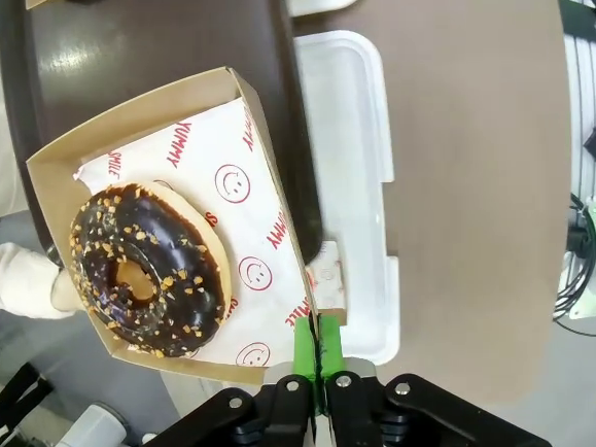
Operator: Which one is more distant from the lens: point [389, 93] or point [456, 425]?
Robot: point [389, 93]
Operator: Tell me if point [372, 228] is farther away than point [426, 415].
Robot: yes
Operator: Is the distance from the camera to point [171, 392] smaller than the distance from the camera to point [311, 115]?
Robot: no
Operator: depth of point [500, 49]
[millimeters]
Robot: approx. 363mm
